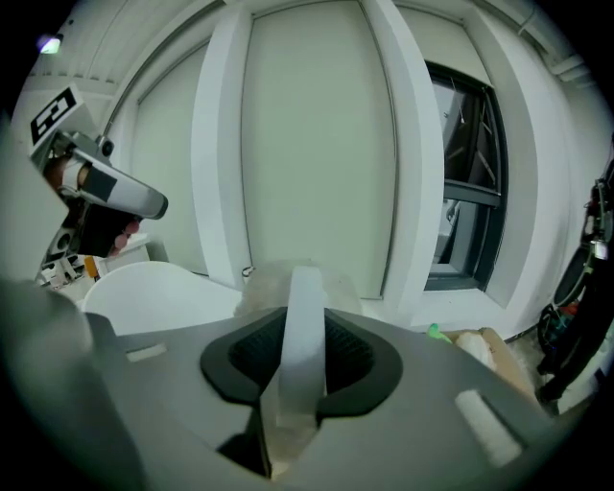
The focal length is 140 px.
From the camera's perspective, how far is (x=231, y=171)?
0.67 metres

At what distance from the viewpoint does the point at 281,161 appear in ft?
2.19

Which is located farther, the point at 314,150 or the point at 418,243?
the point at 314,150

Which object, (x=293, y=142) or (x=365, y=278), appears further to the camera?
(x=365, y=278)

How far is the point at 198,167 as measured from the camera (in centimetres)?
59.8

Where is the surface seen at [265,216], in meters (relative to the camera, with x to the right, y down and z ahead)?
(-0.223, -0.143, 0.772)

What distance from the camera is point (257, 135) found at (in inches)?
25.64

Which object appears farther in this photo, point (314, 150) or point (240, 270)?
point (240, 270)

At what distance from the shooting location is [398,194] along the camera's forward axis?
0.58 meters

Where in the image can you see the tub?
[162,287]

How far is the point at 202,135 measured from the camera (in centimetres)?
54.3

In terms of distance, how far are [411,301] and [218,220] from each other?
973 millimetres

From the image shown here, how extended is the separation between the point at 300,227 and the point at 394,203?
47.3 centimetres

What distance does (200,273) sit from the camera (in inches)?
40.89

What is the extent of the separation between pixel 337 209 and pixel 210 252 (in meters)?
0.72

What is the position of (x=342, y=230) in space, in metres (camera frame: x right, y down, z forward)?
(0.177, -0.057, 0.696)

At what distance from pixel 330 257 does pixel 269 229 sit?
369 mm

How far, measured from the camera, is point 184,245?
0.99 m

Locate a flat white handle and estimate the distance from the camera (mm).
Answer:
(301, 322), 82 mm
